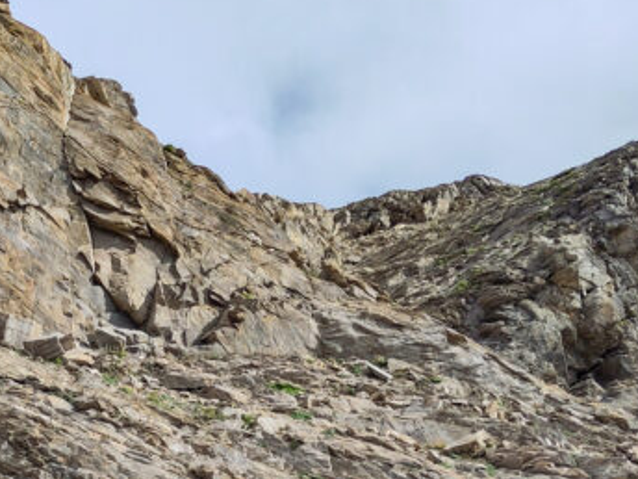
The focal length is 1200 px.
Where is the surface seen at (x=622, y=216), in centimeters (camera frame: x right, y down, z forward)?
(1187, -93, 5066)

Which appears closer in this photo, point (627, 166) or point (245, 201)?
point (245, 201)

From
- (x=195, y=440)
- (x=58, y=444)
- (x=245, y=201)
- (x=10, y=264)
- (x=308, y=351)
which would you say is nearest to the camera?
(x=58, y=444)

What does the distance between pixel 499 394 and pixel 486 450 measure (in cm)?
659

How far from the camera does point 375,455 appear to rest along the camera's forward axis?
25880 millimetres

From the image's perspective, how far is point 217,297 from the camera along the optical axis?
36605 millimetres

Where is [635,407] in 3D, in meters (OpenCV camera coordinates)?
(9.93, 5.37, 40.74)

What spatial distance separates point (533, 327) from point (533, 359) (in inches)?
57.1

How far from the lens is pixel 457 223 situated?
57312mm

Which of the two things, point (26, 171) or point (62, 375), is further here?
point (26, 171)

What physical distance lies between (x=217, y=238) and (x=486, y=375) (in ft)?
31.0

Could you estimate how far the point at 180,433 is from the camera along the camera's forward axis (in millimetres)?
23869

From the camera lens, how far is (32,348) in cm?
2743

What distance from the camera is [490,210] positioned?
188 ft

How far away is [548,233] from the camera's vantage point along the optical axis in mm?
50106

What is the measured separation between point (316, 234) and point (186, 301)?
12.8 m

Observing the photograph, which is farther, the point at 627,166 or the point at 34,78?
the point at 627,166

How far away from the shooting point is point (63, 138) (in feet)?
116

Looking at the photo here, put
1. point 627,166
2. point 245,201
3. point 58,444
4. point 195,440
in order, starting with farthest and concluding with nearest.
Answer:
1. point 627,166
2. point 245,201
3. point 195,440
4. point 58,444

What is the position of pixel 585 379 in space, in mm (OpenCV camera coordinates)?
(9006, 4830, 43651)

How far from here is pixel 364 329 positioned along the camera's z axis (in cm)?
3812

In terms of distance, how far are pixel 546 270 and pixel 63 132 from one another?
1944 centimetres

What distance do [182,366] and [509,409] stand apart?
30.5 ft
